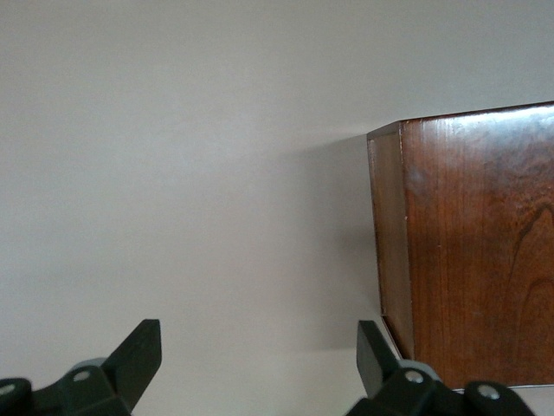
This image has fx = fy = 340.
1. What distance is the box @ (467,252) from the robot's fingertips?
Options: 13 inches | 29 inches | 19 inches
13 inches
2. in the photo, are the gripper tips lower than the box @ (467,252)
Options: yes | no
yes
